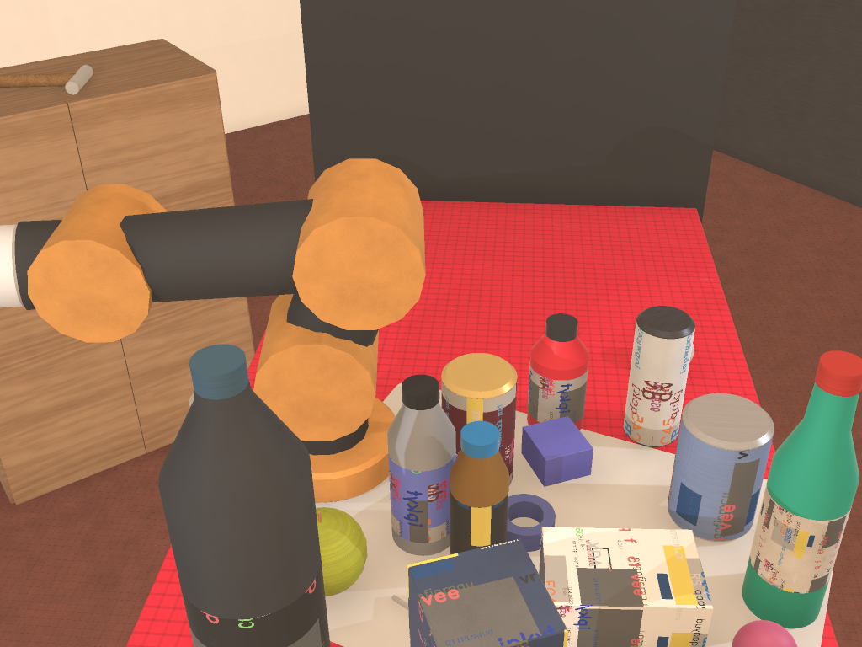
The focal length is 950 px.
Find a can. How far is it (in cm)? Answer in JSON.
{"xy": [719, 466], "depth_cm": 77.1}
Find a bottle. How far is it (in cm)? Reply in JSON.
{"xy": [478, 490], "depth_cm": 73.4}
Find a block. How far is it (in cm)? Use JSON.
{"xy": [556, 451], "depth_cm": 87.3}
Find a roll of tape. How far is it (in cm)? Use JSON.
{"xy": [529, 510], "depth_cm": 84.2}
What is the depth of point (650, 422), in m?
0.91
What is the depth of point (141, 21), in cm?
376.9
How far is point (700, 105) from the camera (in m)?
1.29
